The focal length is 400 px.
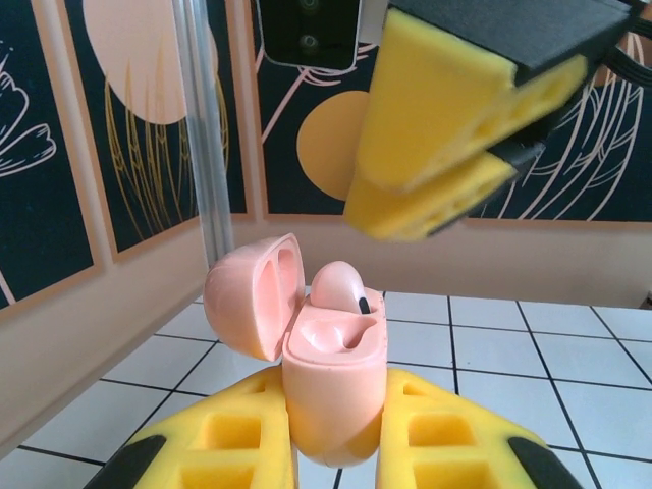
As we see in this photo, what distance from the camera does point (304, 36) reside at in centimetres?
17.0

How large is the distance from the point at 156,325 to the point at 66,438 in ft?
0.850

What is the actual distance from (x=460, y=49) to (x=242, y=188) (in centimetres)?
68.2

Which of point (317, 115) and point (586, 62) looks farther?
point (317, 115)

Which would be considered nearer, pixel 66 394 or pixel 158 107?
pixel 66 394

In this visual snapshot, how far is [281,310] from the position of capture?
84mm

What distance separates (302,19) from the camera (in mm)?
165

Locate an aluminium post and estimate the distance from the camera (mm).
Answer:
[203,123], 695 mm

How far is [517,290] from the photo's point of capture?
67.3 centimetres

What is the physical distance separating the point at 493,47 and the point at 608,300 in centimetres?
70.9

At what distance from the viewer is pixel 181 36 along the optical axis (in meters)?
0.651

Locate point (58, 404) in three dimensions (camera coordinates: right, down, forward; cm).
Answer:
(-30.6, 18.2, 46.0)

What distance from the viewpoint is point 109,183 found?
52.7 cm

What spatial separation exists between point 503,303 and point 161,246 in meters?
0.537

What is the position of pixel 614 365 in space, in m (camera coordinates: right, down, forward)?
(0.330, 0.134, 0.453)

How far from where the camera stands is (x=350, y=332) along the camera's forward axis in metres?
0.084

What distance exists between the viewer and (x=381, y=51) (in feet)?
0.314

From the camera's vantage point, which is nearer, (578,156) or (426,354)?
(426,354)

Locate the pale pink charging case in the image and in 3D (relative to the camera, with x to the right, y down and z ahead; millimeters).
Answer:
[336,381], at (2, 23, 68)
